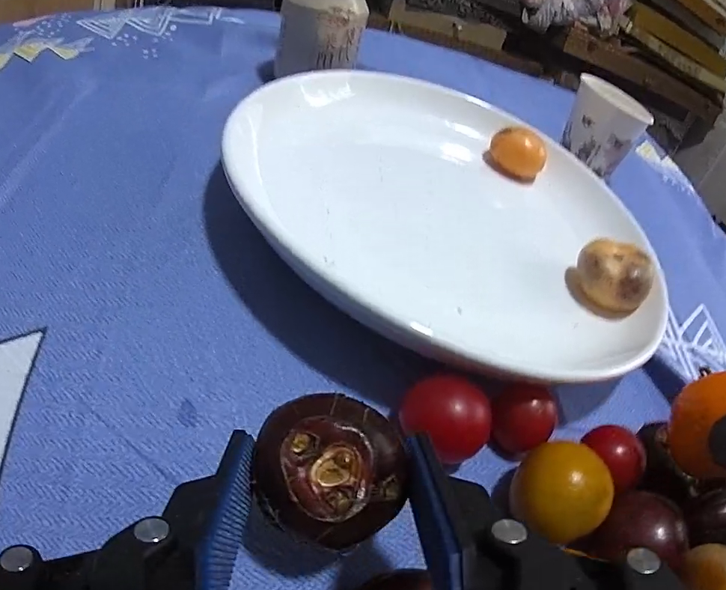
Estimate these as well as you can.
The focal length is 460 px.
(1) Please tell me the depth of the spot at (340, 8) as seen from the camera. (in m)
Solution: 0.287 metres
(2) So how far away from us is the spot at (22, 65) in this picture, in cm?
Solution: 29.0 centimetres
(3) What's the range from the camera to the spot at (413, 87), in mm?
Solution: 311 millimetres
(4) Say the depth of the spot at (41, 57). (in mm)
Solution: 305 millimetres
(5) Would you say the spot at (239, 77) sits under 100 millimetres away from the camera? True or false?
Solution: false
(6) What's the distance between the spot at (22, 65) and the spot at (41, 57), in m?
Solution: 0.022 metres
